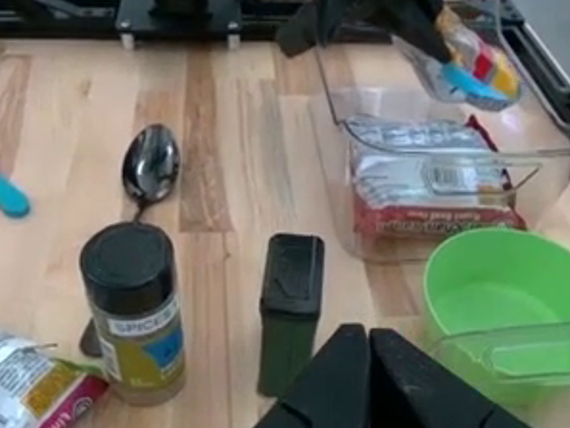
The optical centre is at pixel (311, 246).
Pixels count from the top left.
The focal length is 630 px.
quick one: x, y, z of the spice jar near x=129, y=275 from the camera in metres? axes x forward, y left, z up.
[0.288, 0.084, -0.012]
